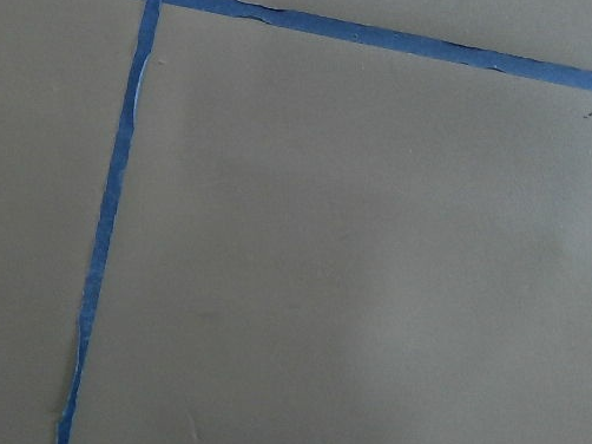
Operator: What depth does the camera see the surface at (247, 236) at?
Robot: 12.1 in.
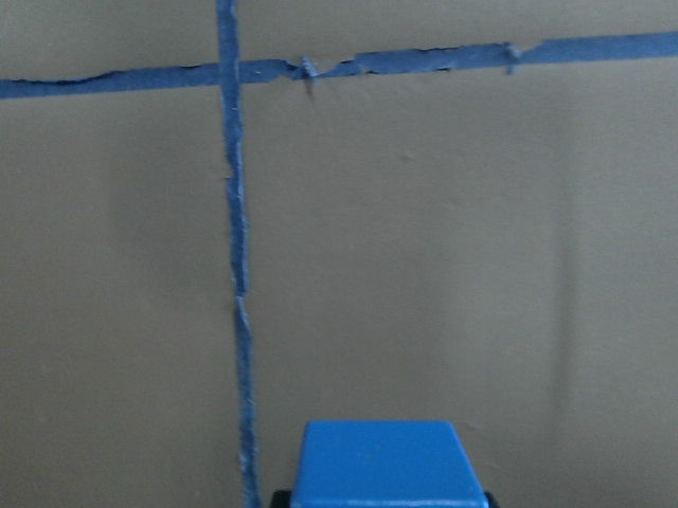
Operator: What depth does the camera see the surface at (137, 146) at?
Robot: 9.3 in.
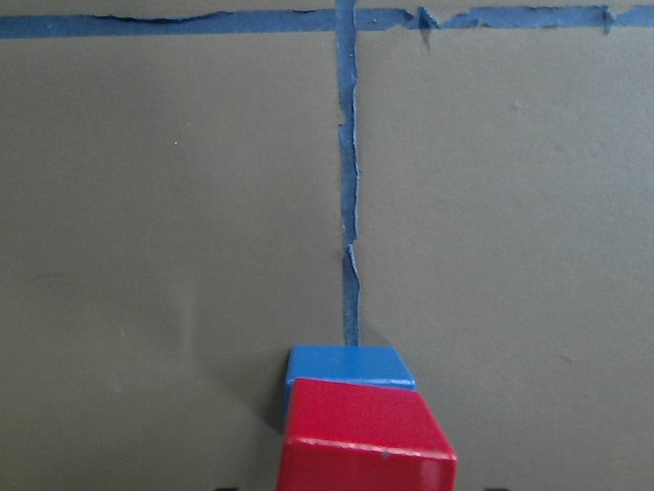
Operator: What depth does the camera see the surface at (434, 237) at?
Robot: 9.0 in.
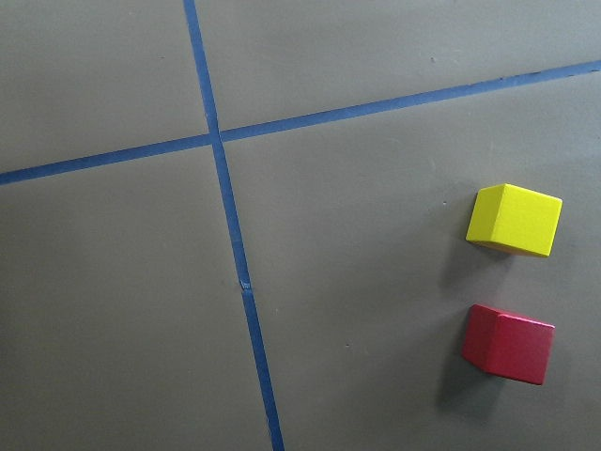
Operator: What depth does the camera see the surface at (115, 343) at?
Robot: 14.7 in.
